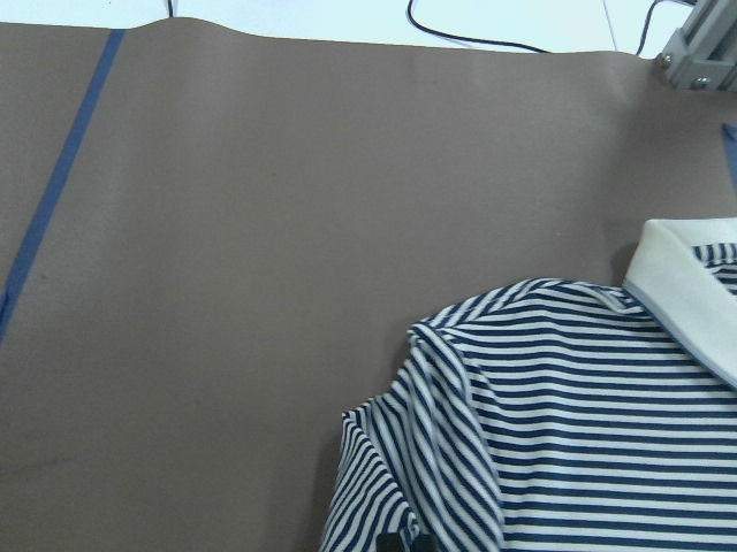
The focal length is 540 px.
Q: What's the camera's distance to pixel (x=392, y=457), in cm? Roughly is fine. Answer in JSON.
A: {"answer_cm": 23}
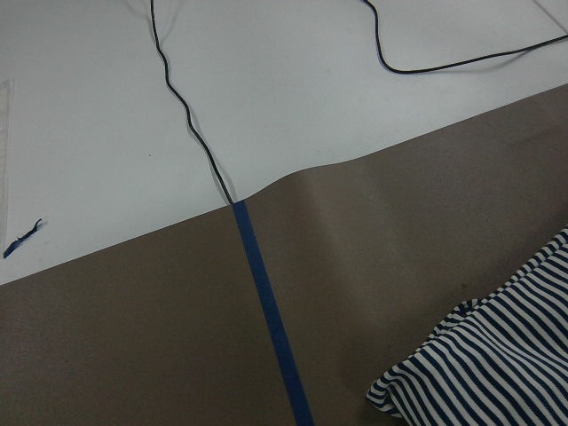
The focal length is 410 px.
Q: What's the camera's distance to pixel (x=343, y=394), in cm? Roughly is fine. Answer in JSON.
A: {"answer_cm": 24}
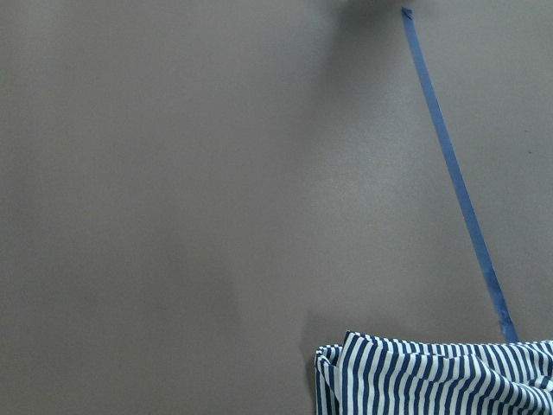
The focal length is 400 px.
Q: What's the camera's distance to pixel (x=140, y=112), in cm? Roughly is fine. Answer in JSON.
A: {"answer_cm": 32}
